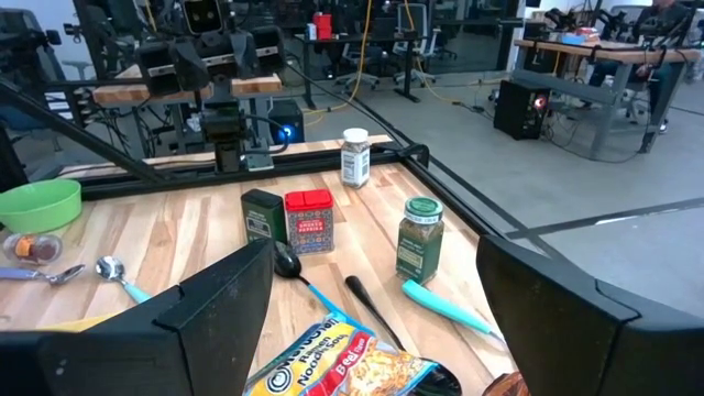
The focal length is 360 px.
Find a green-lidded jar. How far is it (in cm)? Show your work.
Position in the image: (421, 229)
Endpoints: (413, 280), (426, 197)
Size in pixels = √((426 - 413)² + (280 - 197)²) = 84 px
Real size ≈ 10.6 cm
Depth = focal length × real size / size in pixels = 360 × 10.6 / 84 = 45.4 cm
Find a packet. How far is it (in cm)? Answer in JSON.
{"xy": [338, 362], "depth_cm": 30.1}
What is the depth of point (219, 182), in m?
0.71
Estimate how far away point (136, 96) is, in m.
1.52
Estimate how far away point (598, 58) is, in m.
2.77
